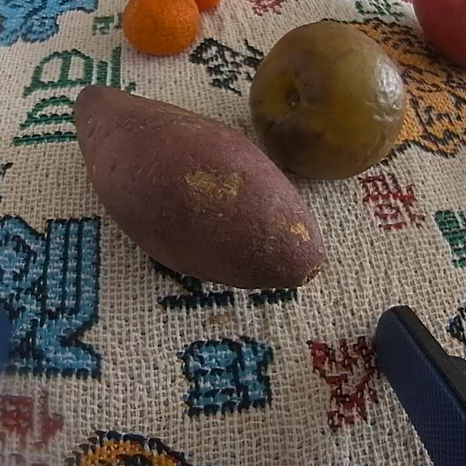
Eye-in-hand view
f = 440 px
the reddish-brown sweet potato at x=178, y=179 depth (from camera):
9.8 cm
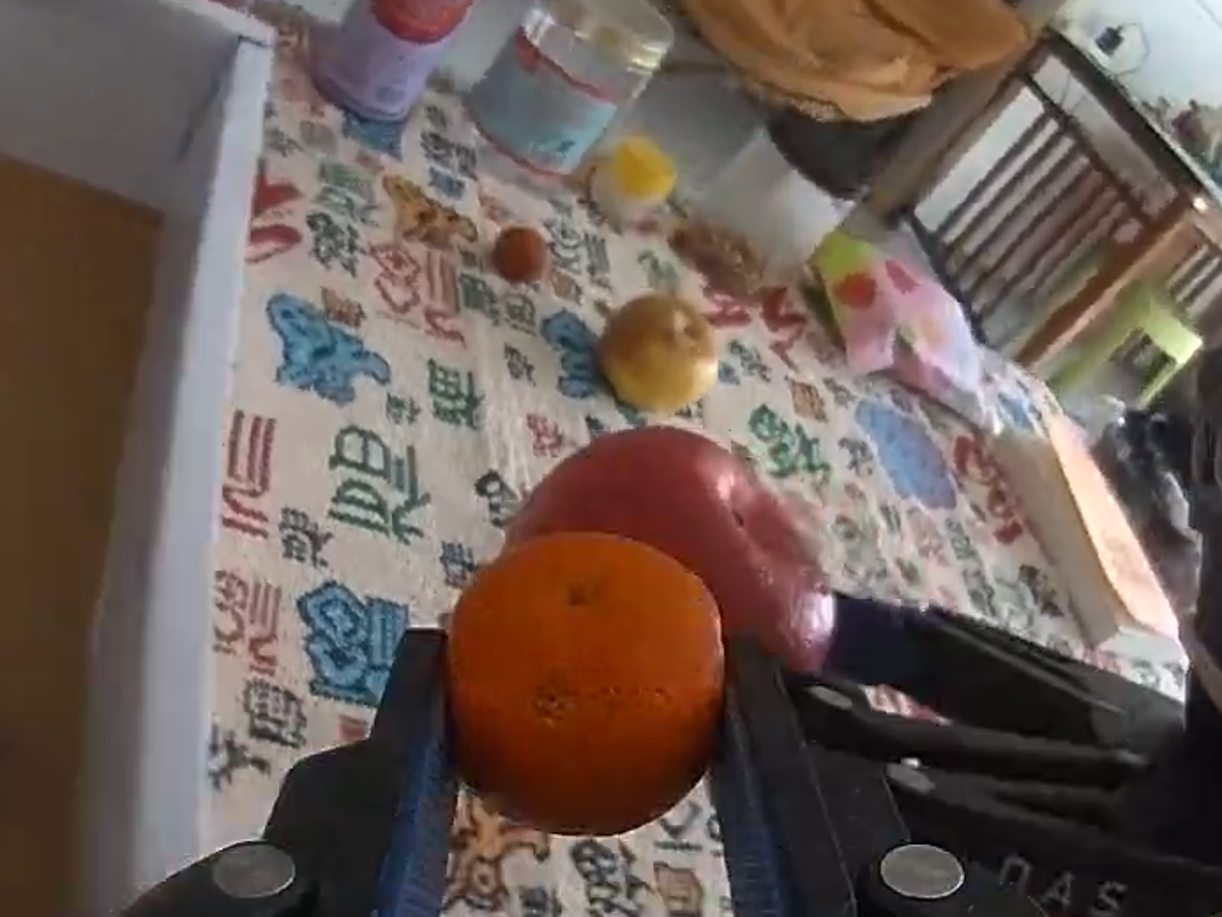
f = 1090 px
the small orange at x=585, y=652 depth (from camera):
10.9 cm
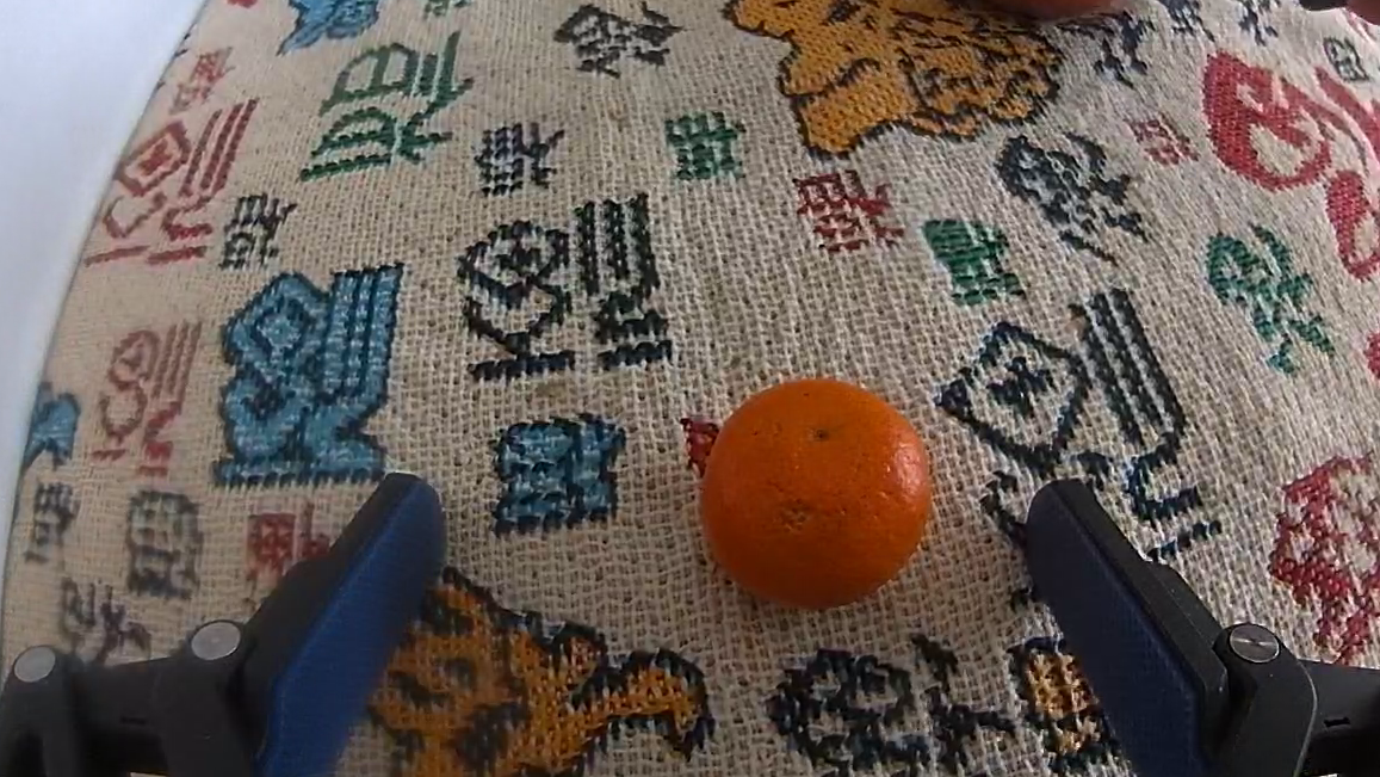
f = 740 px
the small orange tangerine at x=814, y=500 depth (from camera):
9.2 cm
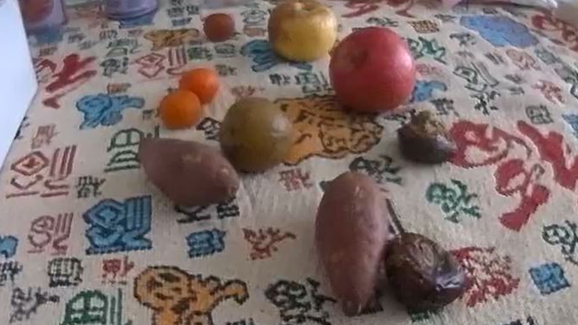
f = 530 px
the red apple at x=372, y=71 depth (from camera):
37.1 cm
